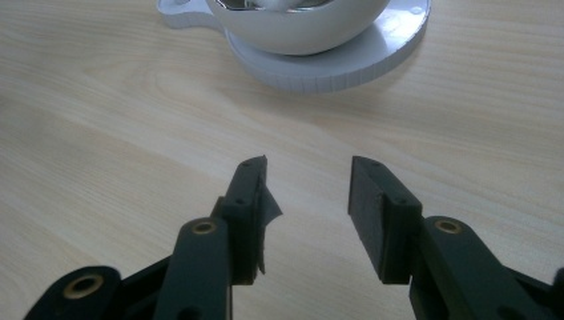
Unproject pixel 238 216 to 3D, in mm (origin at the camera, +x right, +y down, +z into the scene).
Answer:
(-11, 15, 74)

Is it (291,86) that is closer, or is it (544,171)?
(544,171)

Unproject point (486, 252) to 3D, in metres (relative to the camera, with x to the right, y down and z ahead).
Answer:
(0.044, 0.020, 0.062)

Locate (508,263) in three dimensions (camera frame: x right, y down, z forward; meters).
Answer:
(0.111, 0.050, 0.140)

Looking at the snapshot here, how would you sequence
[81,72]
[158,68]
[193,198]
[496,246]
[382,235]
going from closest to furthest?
[382,235] < [496,246] < [193,198] < [158,68] < [81,72]

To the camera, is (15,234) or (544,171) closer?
(544,171)

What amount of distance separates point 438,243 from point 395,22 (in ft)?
0.649

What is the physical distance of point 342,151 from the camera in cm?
18.7

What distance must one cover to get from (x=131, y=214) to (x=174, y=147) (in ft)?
0.182

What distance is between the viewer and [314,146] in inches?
7.61

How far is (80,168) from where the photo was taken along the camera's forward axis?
0.226 meters

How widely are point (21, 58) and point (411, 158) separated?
1.352 feet

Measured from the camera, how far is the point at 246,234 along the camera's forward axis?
7.5 cm

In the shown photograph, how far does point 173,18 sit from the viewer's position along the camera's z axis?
281 millimetres

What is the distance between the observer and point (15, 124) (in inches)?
10.54

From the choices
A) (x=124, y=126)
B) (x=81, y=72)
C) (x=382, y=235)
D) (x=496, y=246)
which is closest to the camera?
(x=382, y=235)

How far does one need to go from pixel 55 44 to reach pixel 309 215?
0.348 m

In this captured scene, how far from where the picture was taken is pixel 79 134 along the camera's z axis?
0.245 meters

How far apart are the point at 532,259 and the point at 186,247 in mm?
164

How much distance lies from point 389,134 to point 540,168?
0.081 metres

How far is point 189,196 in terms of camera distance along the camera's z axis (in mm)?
194

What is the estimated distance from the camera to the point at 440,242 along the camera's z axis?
0.212ft

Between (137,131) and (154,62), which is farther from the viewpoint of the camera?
(154,62)
